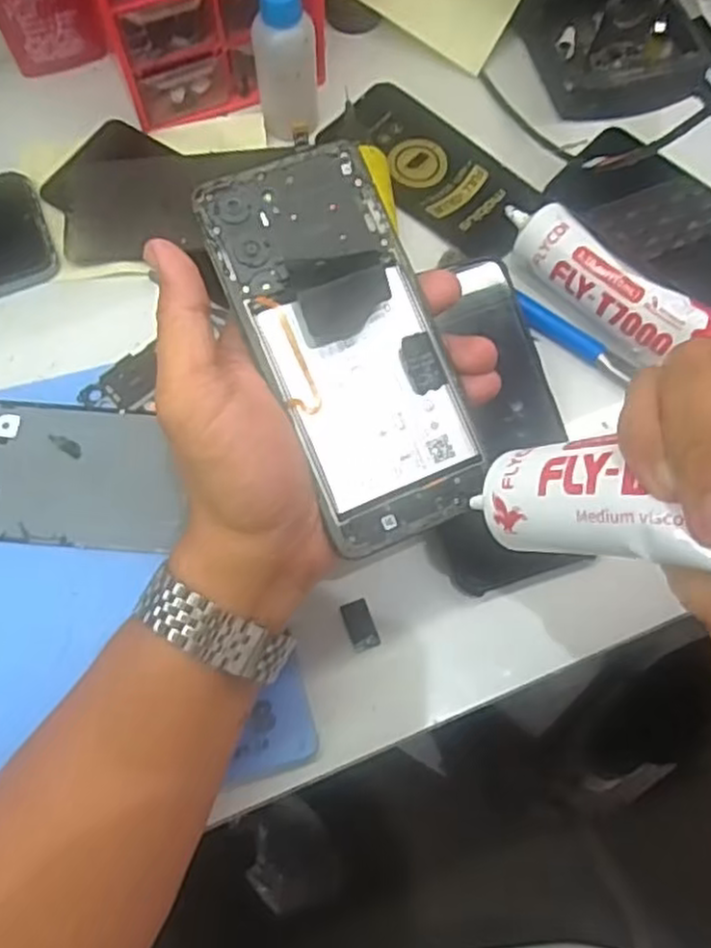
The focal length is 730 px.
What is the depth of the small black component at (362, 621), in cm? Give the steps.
Edge pixels: (350, 602), (369, 649)
Physical size ≈ 2.5 cm
Apparent size = √((369 − 350)² + (649 − 602)²) = 51 px
Depth = focal length × physical size / apparent size = 730 × 2.5 / 51 = 35.8 cm
